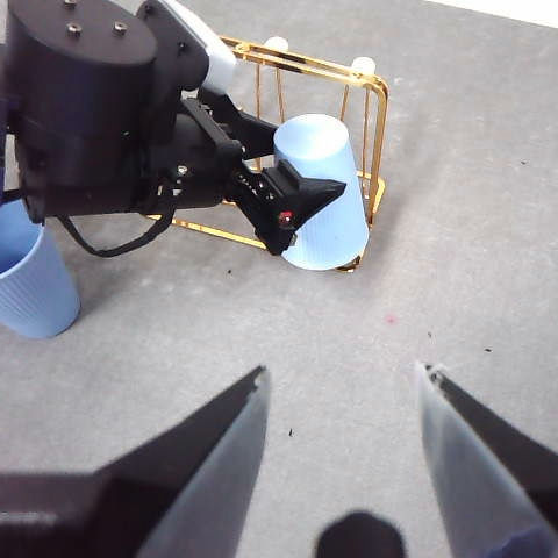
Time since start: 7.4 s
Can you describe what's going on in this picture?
A black robot arm is gripping a light blue cup next to a gold-coloured wire rack with white tips. Another blue cup is partly visible at the left edge. The fingers of a second gripper show in the foreground.
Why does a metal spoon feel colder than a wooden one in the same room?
Metal conducts heat away from your hand faster than wood does.
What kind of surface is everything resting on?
Everything rests on a plain grey surface with a few small specks on it.
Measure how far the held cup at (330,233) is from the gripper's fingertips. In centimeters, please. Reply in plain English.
Measured at the fingertips, my distance to the held cup at (330,233) is 29.2 centimetres.
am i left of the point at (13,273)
No
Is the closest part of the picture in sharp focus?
No, it's rather blurry.
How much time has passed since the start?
7.4 seconds
